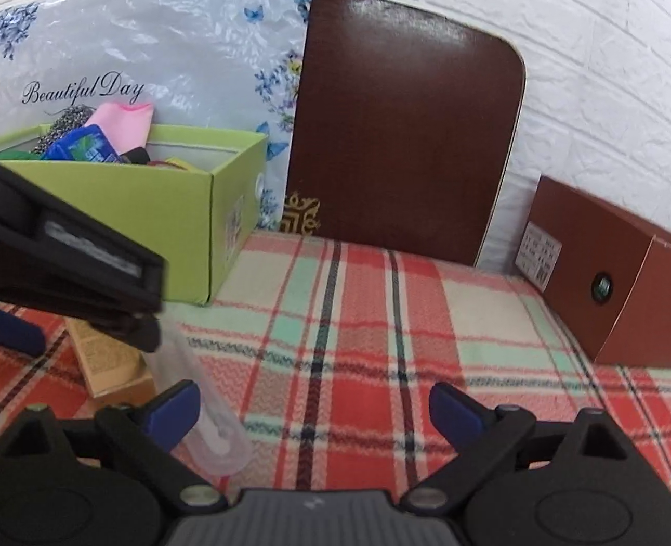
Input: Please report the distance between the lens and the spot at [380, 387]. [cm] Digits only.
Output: 21.1
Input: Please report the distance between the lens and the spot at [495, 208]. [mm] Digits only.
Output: 393
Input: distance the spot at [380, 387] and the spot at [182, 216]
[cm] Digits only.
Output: 14.9
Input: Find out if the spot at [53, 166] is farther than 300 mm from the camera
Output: No
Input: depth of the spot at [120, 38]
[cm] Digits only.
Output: 29.2
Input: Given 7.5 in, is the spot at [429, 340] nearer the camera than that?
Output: No
